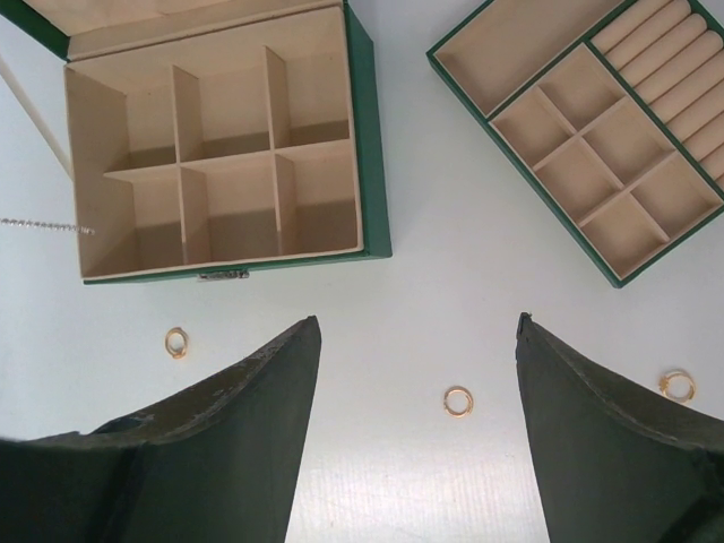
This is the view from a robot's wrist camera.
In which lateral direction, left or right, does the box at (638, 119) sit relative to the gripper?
right
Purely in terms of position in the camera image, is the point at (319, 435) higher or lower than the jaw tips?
lower
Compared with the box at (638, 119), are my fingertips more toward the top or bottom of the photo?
bottom
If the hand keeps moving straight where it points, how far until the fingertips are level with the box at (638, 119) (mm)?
about 205 mm
